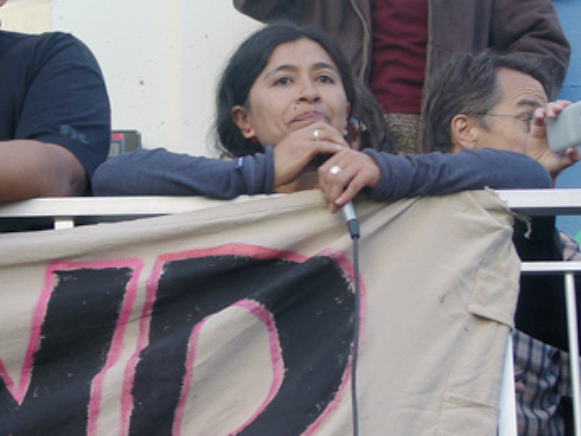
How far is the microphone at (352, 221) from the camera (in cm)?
288.8
